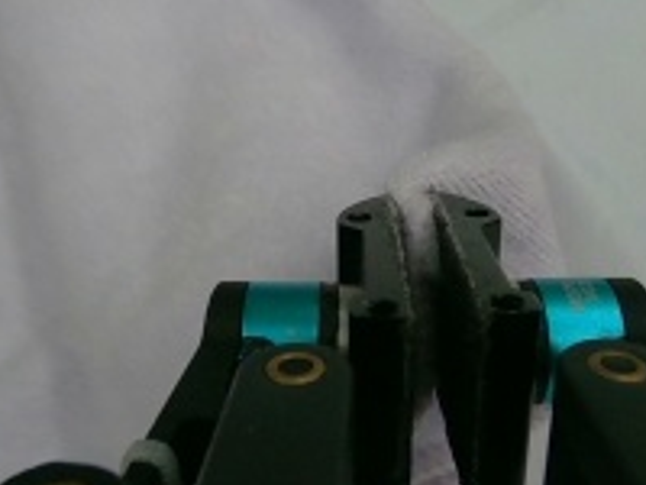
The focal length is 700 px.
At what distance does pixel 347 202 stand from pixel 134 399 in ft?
0.227

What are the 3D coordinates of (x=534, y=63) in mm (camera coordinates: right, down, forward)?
(57, -48, 188)

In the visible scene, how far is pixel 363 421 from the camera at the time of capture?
0.268 feet

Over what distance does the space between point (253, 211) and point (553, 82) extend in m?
0.086

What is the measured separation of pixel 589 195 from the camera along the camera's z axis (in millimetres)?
164

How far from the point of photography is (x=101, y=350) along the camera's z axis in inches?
6.80

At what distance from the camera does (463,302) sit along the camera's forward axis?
8.7 centimetres

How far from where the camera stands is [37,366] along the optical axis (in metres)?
0.174

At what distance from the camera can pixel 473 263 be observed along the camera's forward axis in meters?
0.088

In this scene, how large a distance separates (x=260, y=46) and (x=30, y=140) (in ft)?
0.250

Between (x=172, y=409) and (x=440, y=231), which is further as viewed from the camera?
(x=440, y=231)

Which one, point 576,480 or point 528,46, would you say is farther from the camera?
point 528,46

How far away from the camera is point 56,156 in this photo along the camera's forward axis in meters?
0.210

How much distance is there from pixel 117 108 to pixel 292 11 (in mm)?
60

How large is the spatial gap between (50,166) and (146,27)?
5.5cm

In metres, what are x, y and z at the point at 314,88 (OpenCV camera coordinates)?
(-0.002, -0.043, 0.195)

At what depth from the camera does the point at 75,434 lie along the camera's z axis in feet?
0.534

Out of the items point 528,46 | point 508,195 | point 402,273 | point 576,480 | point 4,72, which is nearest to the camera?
point 576,480

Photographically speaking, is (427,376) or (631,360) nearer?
(631,360)

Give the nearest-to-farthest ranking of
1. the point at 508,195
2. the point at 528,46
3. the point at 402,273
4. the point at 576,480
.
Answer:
the point at 576,480 < the point at 402,273 < the point at 508,195 < the point at 528,46

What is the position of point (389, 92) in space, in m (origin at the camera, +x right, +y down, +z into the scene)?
(0.018, -0.040, 0.184)

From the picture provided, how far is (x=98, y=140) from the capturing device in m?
0.209

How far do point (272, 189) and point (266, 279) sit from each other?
1.01 inches
